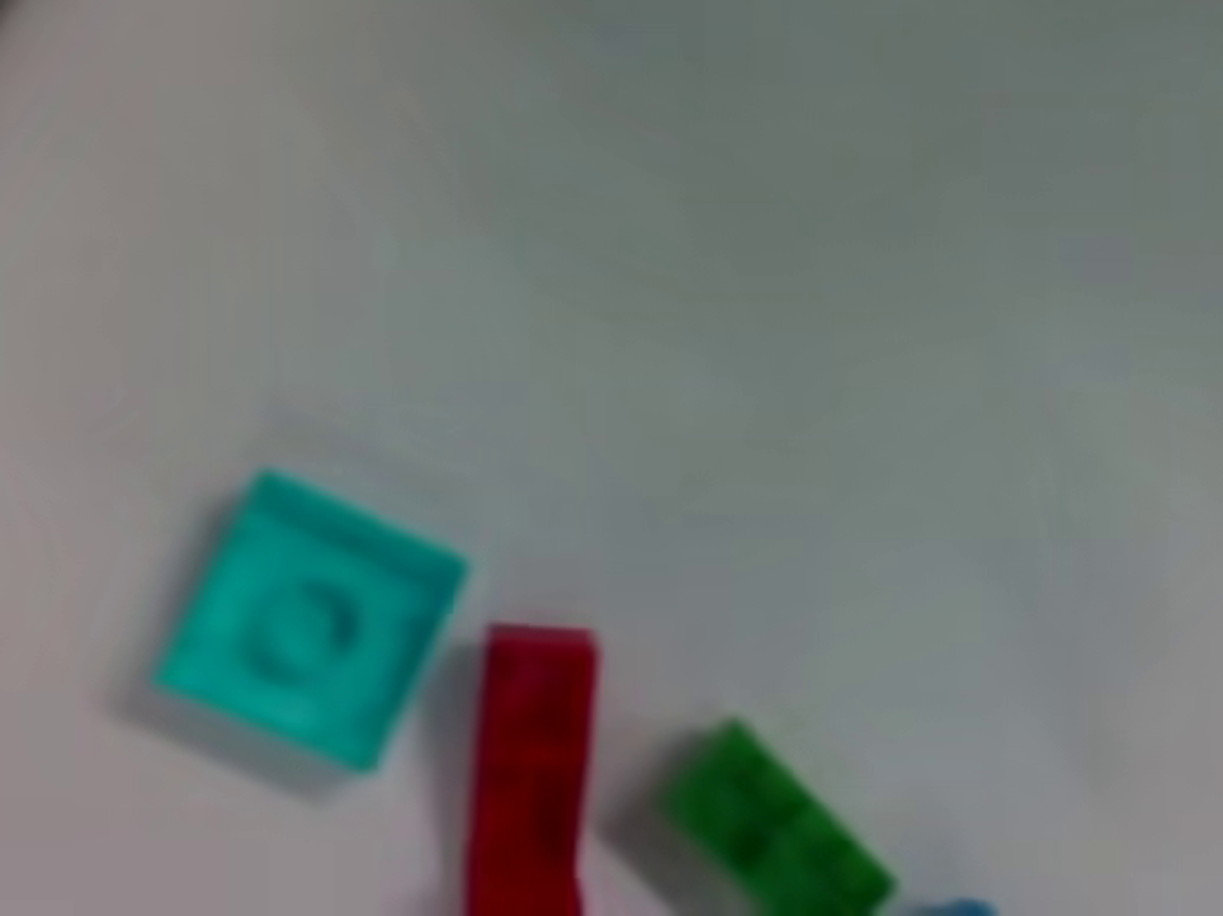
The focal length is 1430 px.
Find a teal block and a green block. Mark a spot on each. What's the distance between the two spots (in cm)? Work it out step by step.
Teal block: pixel (319, 607), depth ≈ 19.9 cm
Green block: pixel (740, 803), depth ≈ 20.3 cm
Gap across the image ≈ 6.5 cm
Depth gap = 20.3 − 19.9 = 0.4 cm
Total distance = √(gap across the image² + depth gap²) = √(6.5² + 0.4²) = 6.5 cm
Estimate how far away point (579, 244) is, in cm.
22.1
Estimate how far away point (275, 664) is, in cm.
19.4
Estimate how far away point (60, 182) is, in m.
0.209
